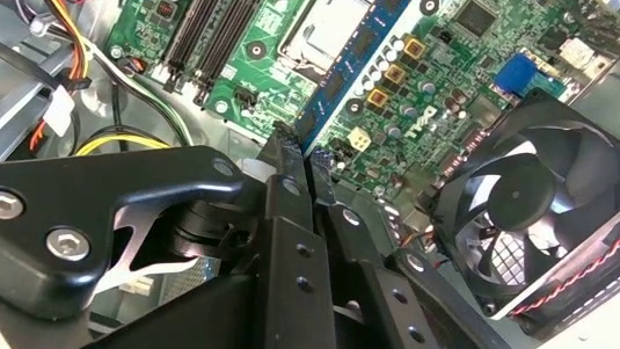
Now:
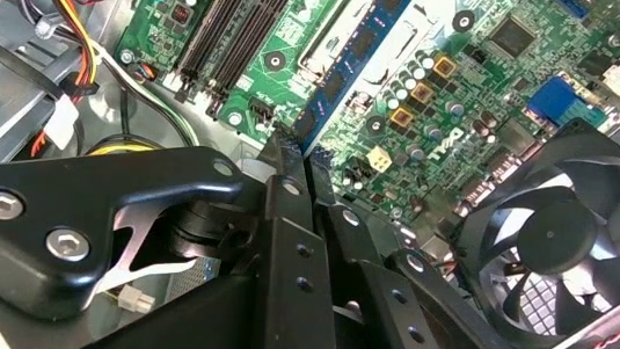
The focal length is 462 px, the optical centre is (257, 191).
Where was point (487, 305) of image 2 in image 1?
[464, 267]
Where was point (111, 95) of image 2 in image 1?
[103, 90]
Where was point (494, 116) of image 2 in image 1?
[464, 93]
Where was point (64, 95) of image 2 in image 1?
[60, 86]
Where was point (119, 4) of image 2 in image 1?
[107, 2]
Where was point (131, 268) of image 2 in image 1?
on the gripper
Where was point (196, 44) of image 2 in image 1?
[181, 37]
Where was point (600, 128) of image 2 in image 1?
[560, 98]
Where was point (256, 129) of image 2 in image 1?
[242, 115]
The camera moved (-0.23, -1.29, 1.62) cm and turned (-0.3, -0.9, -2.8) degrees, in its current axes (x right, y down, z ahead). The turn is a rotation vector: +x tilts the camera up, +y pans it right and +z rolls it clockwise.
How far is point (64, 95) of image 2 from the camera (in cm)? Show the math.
In image 1: (60, 86)
Lens distortion: small
With the camera's turn undone = (60, 86) rotated by (0.3, 0.9, 2.8) degrees = (74, 75)
Disparity in y = 75 - 95 = -20 px
Pixels from centre = 75 - 191 = -116 px
Depth = (focal length * move down - pixels from centre * move ahead) / disparity = (462 * (-1.29) - (-116) * 1.62) / (-20) = (-595.98 - (-187.92)) / (-20) = -408.06 / (-20) = 20.4 cm
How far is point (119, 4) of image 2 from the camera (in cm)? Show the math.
In image 1: (107, 2)
Lens distortion: small
With the camera's turn undone = (107, 2) rotated by (0.3, 0.9, 2.8) degrees = (124, -7)
Disparity in y = -7 - 4 = -11 px
Pixels from centre = -7 - 191 = -198 px
Depth = (focal length * move down - pixels from centre * move ahead) / disparity = (462 * (-1.29) - (-198) * 1.62) / (-11) = (-595.98 - (-320.76)) / (-11) = -275.22 / (-11) = 25.0 cm
